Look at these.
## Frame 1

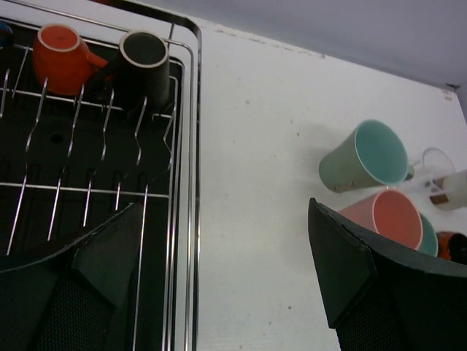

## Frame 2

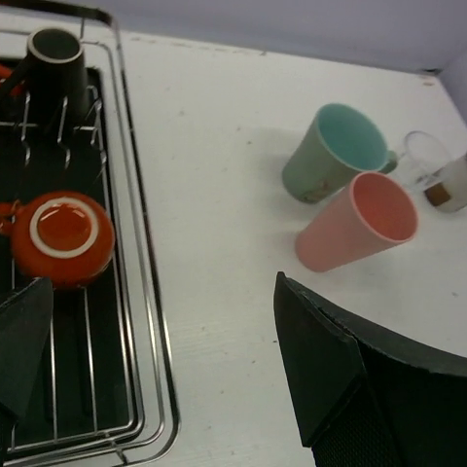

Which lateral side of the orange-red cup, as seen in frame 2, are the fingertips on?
left
